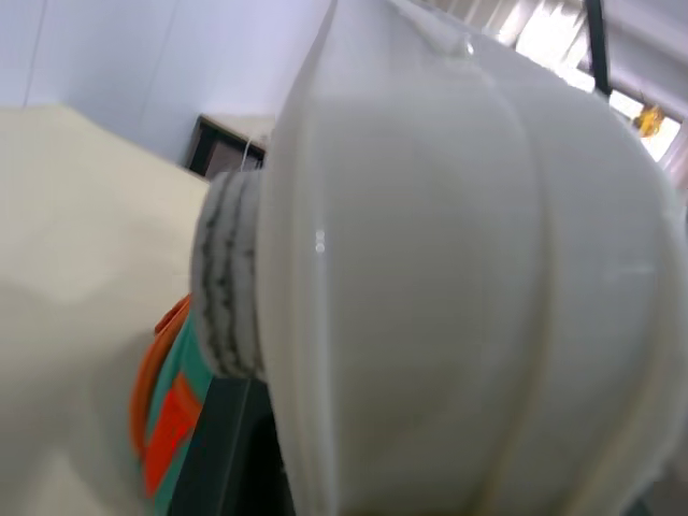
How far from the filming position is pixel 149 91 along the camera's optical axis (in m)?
0.824

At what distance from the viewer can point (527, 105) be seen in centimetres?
6.5

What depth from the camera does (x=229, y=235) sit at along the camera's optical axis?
0.060 meters

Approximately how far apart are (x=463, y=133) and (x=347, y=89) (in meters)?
0.019

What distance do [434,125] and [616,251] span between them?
0.030 metres

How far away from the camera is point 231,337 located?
0.201 ft

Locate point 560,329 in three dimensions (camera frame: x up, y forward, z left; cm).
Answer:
(-0.9, 5.6, -2.9)

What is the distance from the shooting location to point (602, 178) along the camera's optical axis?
0.060 meters

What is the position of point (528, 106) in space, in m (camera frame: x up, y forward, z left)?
(0.024, 0.065, -0.028)

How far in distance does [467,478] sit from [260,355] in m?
0.034

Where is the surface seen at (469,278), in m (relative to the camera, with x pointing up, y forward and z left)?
(-0.003, 0.056, -0.017)

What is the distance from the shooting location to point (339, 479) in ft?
0.191

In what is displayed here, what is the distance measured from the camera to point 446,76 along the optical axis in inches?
2.66

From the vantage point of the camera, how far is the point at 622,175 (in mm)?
60

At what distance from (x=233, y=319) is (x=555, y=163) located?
0.168ft

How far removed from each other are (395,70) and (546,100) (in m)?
0.024

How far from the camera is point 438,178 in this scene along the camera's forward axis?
5.8 centimetres
